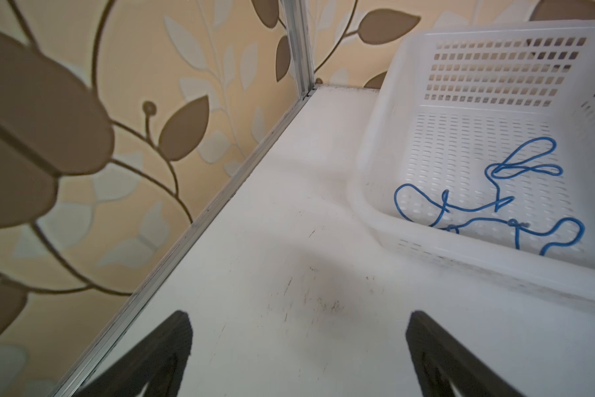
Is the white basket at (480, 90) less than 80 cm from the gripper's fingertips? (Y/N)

Y

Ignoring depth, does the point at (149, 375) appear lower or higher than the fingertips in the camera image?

lower

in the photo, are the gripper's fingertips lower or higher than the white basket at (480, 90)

lower

